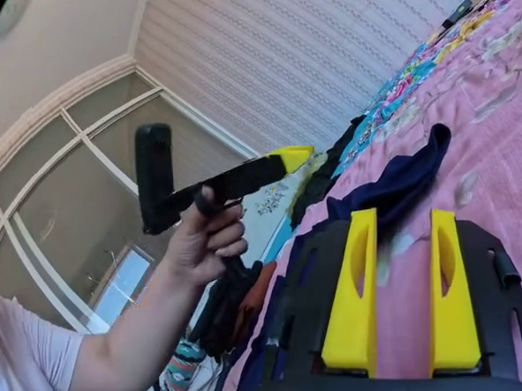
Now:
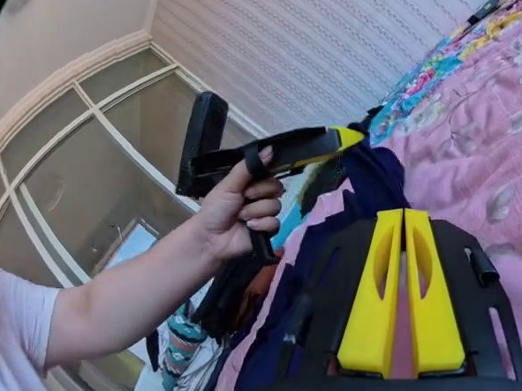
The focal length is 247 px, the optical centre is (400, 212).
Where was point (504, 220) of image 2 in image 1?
[469, 204]
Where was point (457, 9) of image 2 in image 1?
[433, 14]
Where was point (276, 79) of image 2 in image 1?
[259, 96]
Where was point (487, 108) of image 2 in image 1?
[456, 104]
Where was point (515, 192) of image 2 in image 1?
[478, 177]
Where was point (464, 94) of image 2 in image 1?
[435, 94]
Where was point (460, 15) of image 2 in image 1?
[436, 20]
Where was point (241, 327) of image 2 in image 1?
[238, 342]
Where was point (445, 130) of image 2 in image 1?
[419, 129]
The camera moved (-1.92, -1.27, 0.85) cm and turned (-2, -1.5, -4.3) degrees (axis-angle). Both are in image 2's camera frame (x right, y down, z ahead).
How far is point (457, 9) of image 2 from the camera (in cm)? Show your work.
Match in image 1: (433, 14)
Lens distortion: too large to triangulate
Depth by eye ≈ 126.8 cm
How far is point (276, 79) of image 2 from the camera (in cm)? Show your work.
Match in image 1: (259, 96)
Lens distortion: too large to triangulate
Depth by eye ≈ 168.7 cm
